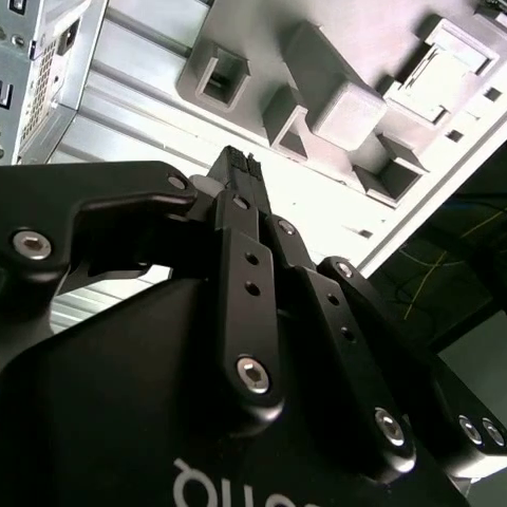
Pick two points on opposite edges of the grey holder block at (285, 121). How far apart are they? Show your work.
Physical size: about 5.2 cm
Opposite edges: (285, 87), (285, 153)
Size in pixels = 153 - 87 = 66 px
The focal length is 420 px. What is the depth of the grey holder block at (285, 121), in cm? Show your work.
Distance = focal length * physical size / size in pixels = 420 * 5.2 / 66 = 33.1 cm
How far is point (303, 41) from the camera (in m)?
0.286
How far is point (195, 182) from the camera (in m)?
0.140
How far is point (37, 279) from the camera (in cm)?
7.2
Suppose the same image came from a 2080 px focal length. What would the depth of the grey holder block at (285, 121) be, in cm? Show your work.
Distance = focal length * physical size / size in pixels = 2080 * 5.2 / 66 = 163.9 cm
